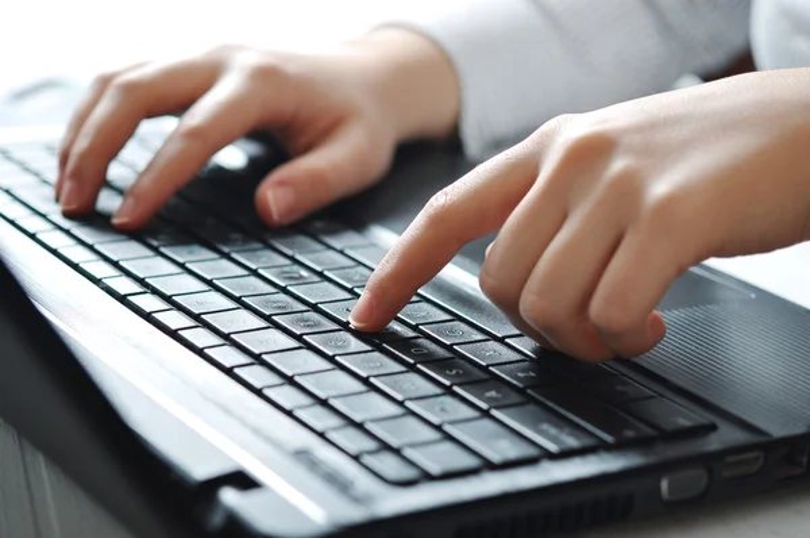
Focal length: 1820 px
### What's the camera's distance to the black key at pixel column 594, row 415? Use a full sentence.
The black key at pixel column 594, row 415 sits 48.5 cm from the camera.

